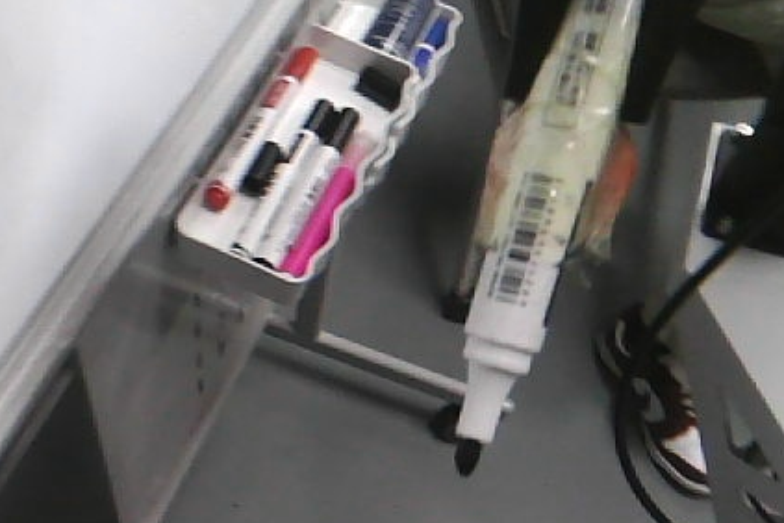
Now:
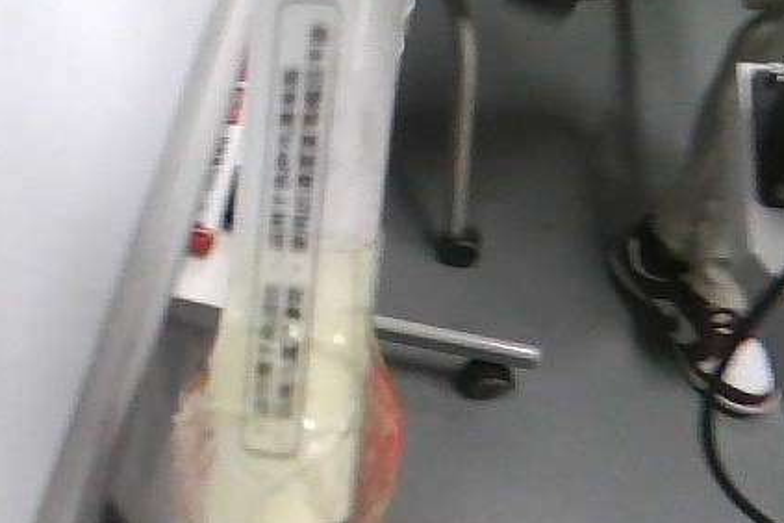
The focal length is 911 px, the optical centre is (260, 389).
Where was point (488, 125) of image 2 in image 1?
hidden
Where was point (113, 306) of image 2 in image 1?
[121, 178]
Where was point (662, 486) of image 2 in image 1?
out of view
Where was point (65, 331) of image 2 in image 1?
[78, 184]
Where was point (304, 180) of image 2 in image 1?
out of view
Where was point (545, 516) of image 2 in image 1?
out of view
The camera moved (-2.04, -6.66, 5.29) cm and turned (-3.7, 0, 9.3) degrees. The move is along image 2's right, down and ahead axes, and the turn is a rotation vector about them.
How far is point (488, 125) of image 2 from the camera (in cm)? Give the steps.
Match in image 1: hidden, so can't triangulate
Depth ≈ 141.0 cm
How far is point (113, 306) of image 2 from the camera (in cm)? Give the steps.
Match in image 1: (121, 178)
Lens distortion: small
Without the rotation = (121, 178) rotated by (3.7, 0, -9.3) degrees = (81, 141)
Disparity in y = 141 − 306 = -165 px
Pixels from centre = 141 − 389 = -248 px
Depth = (focal length × move down − pixels from centre × move ahead) ÷ disparity = (911 × (-6.66) − (-248) × 5.29) ÷ (-165) = (-6067.26 − (-1311.92)) ÷ (-165) = -4755.34 ÷ (-165) = 28.8 cm
